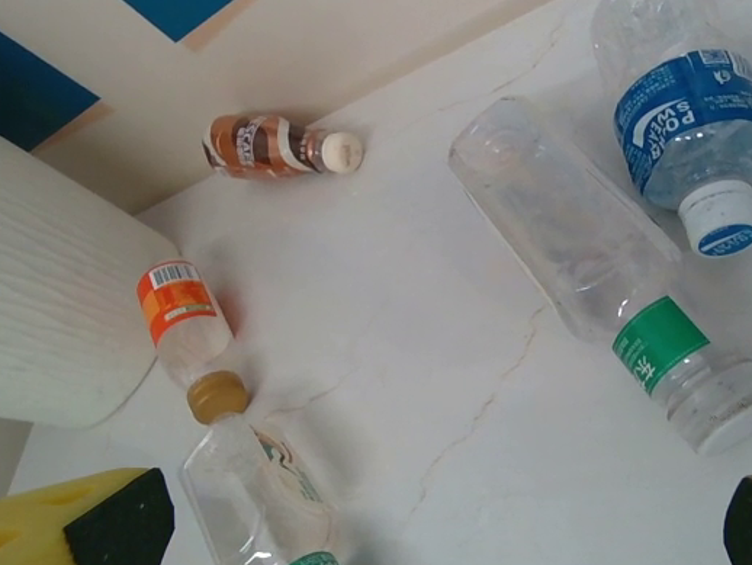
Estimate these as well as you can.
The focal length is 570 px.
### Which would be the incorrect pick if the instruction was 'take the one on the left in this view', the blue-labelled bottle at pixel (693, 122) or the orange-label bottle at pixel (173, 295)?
the blue-labelled bottle

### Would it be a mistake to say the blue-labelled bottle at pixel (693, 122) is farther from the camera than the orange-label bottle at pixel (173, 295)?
yes

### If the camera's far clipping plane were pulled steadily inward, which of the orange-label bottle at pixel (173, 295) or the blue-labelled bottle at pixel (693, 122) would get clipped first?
the orange-label bottle

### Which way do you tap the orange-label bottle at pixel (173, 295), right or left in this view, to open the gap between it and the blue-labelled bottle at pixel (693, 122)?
left

